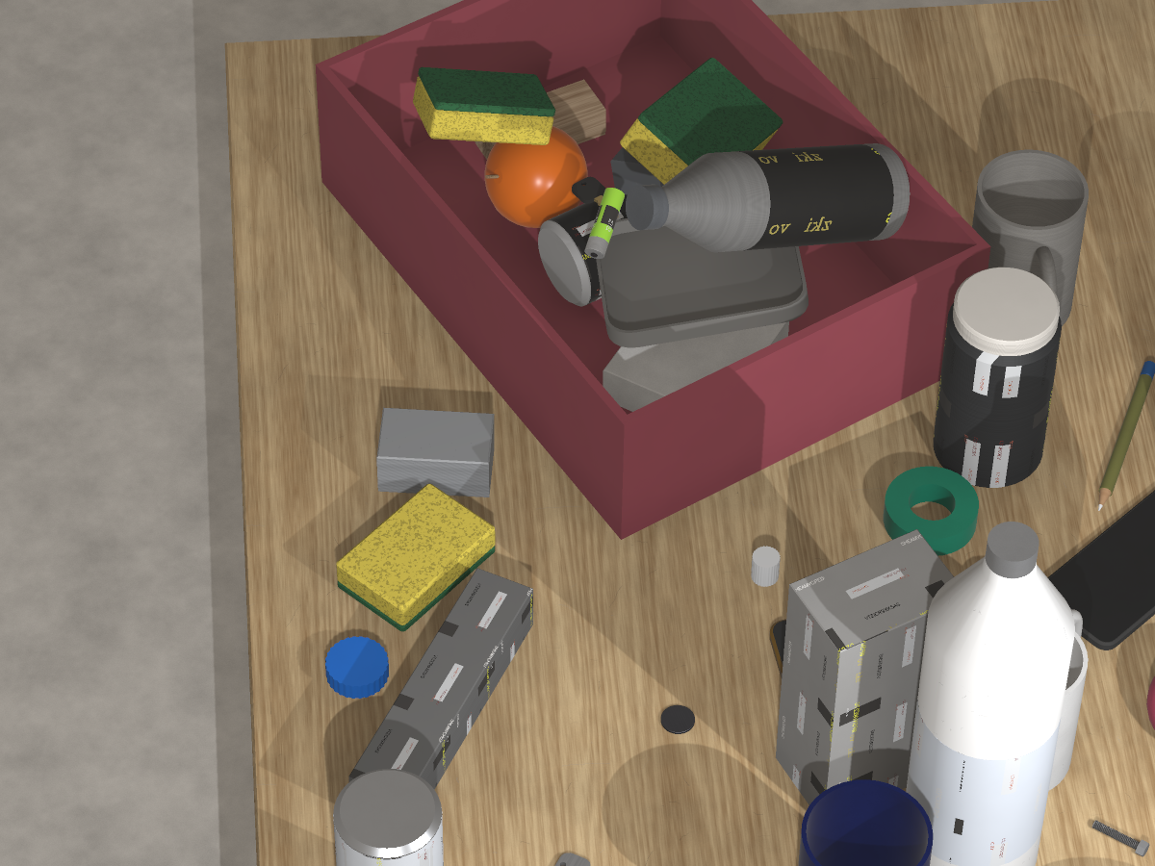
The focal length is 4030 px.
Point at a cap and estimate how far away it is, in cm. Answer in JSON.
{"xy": [357, 667], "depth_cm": 265.1}
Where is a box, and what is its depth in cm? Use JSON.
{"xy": [856, 666], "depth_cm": 247.0}
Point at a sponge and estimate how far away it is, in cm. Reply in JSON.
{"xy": [416, 557], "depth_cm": 269.5}
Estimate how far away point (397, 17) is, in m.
4.121
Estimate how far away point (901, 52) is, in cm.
305.0
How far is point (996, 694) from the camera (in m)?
2.382
